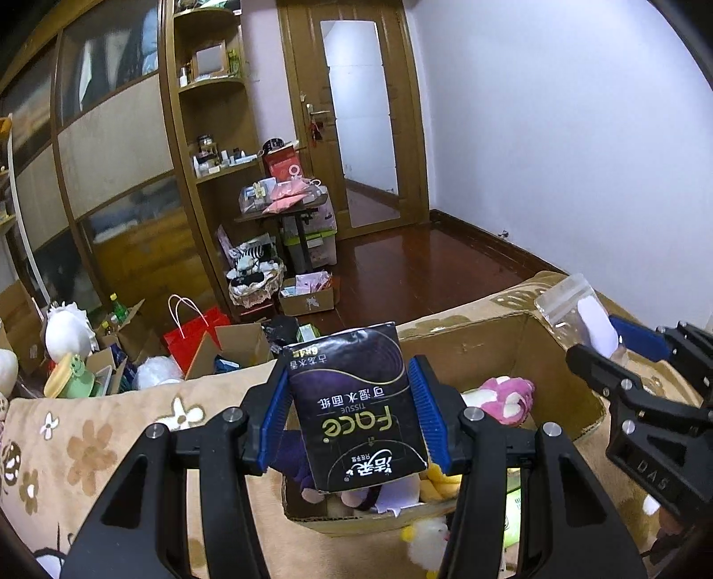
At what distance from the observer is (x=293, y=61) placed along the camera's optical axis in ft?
4.118

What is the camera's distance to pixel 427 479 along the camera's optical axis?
0.156 meters

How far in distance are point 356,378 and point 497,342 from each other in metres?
0.217

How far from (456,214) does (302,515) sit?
2011 mm

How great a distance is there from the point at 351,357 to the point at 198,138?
55.59 inches

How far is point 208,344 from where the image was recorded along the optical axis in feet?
2.458

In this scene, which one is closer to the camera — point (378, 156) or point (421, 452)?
point (421, 452)

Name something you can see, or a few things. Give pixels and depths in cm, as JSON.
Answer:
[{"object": "pink plush", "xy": [506, 396], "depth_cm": 22.3}, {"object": "open cardboard box", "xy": [481, 342], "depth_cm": 25.2}, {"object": "red bag", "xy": [195, 334], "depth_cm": 73.9}, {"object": "black tissue pack", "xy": [356, 405], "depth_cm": 9.6}]

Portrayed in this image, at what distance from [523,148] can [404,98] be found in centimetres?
96.8

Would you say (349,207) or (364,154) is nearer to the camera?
(364,154)

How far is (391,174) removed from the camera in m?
1.898

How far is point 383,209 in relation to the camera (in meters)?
2.030

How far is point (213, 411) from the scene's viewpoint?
0.318m

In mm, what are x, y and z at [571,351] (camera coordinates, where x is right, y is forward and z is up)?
(125, 117, -35)

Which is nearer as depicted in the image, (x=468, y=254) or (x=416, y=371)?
(x=416, y=371)

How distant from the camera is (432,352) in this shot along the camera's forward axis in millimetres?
249

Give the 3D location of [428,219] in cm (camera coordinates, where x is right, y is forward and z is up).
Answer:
(60.8, 212.3, 57.7)

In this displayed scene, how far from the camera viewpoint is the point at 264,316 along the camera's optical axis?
46.48 inches
